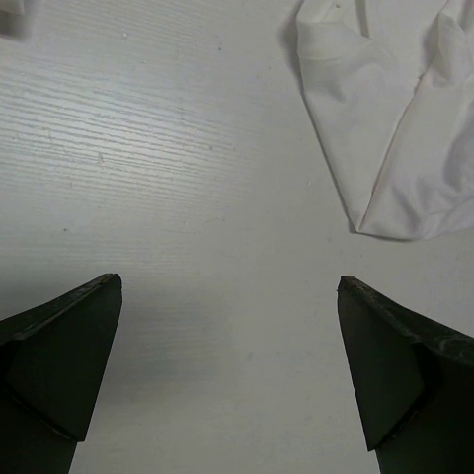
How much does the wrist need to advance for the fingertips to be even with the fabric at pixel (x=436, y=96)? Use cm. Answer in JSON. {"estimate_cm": 25.6}
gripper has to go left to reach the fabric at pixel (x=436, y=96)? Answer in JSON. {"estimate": false}
